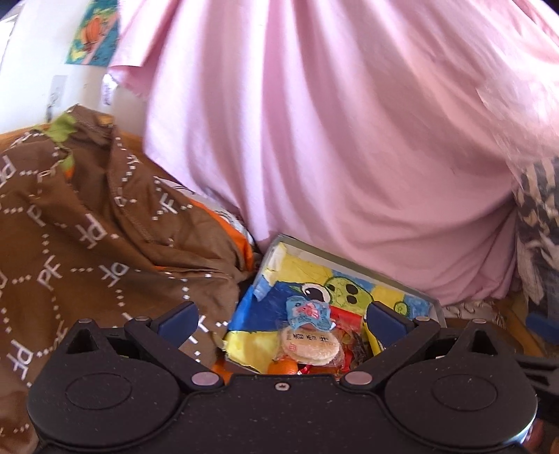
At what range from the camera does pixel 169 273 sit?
22.6 cm

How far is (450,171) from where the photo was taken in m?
0.423

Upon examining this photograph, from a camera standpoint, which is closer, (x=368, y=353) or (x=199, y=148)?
(x=368, y=353)

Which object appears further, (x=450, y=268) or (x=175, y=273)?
(x=450, y=268)

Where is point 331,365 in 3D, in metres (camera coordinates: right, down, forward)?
(0.060, 0.153, 0.291)

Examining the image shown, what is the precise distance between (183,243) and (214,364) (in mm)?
148

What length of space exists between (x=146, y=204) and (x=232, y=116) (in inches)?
7.14

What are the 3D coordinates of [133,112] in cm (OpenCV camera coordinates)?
(-29.1, -25.0, 40.4)

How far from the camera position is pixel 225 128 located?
1.194ft

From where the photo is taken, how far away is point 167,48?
29.8 centimetres

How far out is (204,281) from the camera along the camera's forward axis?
266mm

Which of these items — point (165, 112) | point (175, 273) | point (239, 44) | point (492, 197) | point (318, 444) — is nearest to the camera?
point (318, 444)

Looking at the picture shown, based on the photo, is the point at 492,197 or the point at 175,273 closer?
the point at 175,273

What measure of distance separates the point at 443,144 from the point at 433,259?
0.225 m

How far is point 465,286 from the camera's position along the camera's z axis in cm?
46.6

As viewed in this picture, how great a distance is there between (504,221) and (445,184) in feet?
0.770

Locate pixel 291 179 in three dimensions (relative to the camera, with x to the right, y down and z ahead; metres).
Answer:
(0.015, -0.096, 0.403)

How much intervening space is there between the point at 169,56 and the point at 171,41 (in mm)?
28

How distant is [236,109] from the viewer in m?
0.343

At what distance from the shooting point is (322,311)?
36.2cm

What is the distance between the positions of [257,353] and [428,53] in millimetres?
575

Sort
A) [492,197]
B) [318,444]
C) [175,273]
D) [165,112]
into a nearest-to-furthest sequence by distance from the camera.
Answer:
[318,444]
[175,273]
[165,112]
[492,197]

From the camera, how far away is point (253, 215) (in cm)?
40.7
